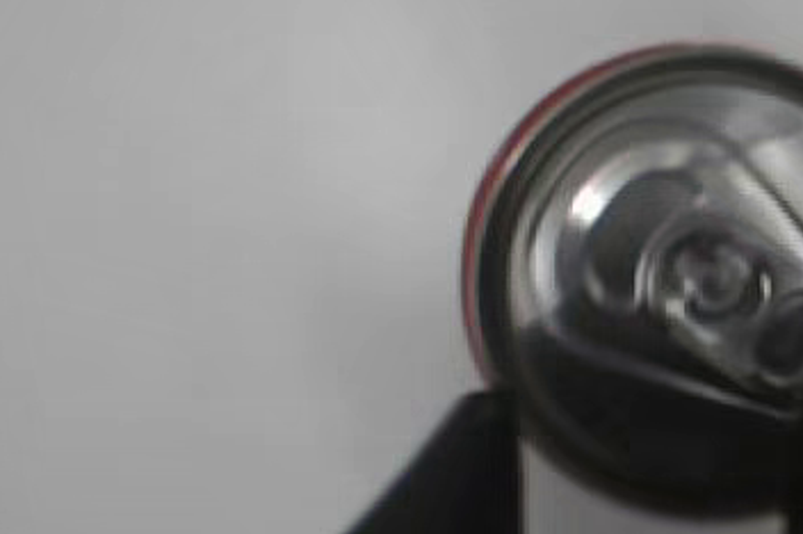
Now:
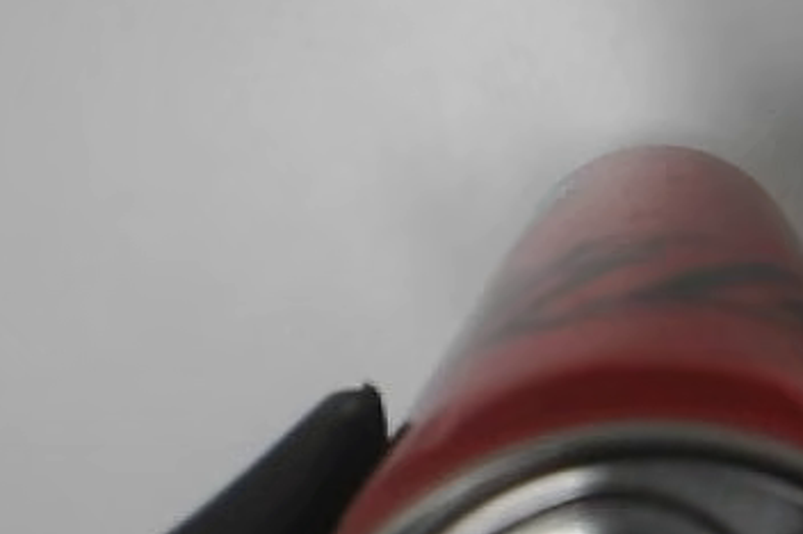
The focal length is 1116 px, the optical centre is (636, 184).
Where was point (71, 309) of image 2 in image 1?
[54, 125]
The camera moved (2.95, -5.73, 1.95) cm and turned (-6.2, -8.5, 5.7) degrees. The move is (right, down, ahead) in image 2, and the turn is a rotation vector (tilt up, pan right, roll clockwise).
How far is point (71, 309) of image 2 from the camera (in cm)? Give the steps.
Match in image 1: (54, 125)
Lens distortion: small
With the camera's turn undone = (54, 125) rotated by (6.2, 8.5, -5.7) degrees = (238, 58)
Shift in y = 58 - 309 = -251 px
Pixels from centre = 58 - 184 = -126 px
Depth = (focal length · move down - pixels from centre · move ahead) / shift = (1116 · (-5.73) - (-126) · 1.95) / (-251) = (-6394.68 - (-245.7)) / (-251) = -6148.98 / (-251) = 24.5 cm
